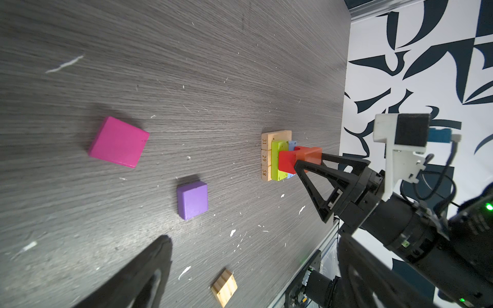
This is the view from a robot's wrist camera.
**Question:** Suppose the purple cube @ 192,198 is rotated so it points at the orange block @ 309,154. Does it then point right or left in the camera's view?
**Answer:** Right.

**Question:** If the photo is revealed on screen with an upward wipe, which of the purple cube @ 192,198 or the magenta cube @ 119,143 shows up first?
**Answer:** The purple cube.

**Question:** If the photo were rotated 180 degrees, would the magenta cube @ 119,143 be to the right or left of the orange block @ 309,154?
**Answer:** Right.

